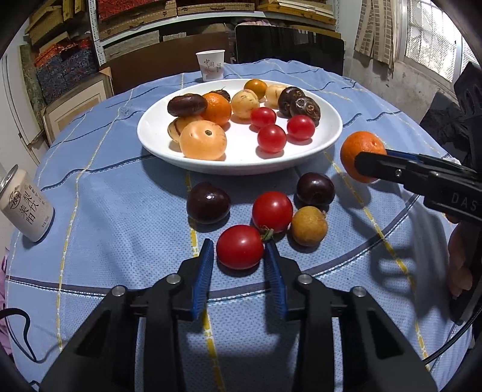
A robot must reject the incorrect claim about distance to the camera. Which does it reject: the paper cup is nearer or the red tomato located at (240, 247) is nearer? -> The paper cup is nearer
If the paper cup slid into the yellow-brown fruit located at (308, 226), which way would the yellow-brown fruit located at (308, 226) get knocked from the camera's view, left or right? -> Right
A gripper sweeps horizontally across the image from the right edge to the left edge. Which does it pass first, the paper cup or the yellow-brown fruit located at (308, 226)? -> The yellow-brown fruit
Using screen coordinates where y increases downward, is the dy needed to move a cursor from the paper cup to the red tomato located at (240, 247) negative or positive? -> Positive
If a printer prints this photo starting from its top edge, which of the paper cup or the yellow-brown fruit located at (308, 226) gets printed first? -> The paper cup
